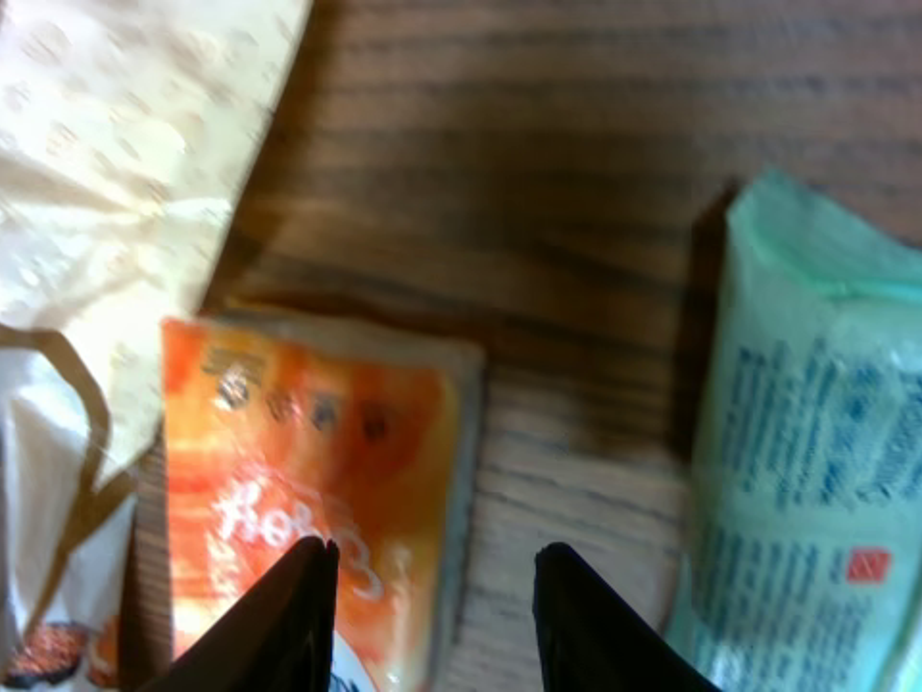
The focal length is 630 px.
Keeping the small orange packet at (323, 406) where it is, which way must the crinkled green wipes packet at (871, 579) be moved to reach it, right or left? -> left
On screen, is the crinkled green wipes packet at (871, 579) positioned down or up compared with the small orange packet at (323, 406)? -> down
